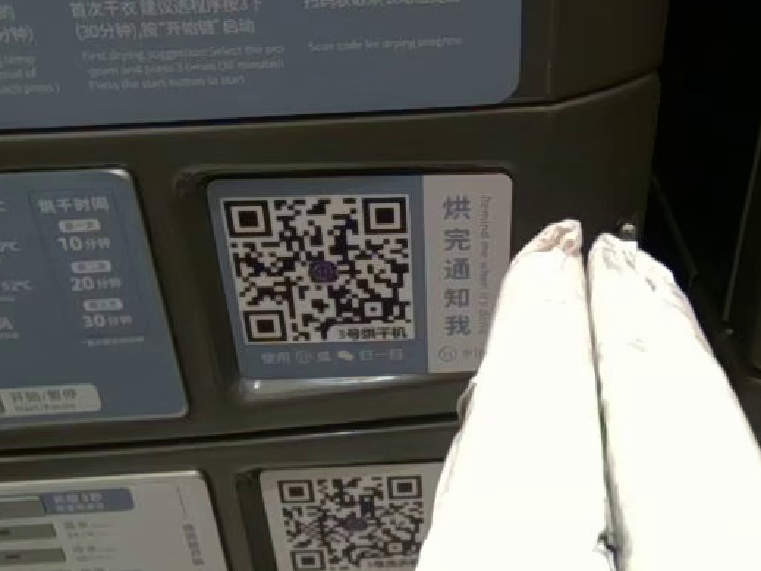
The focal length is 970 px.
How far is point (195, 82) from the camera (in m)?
0.282
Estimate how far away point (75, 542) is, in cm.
39.9
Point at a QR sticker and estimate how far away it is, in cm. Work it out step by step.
Pixel: (315, 245)
Edges: (232, 271), (413, 265)
Size in the image = √((413 - 232)² + (271 - 265)²) = 181 px
Real size ≈ 6.1 cm
Depth = focal length × real size / size in the image = 970 × 6.1 / 181 = 32.7 cm
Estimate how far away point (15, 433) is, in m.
0.358
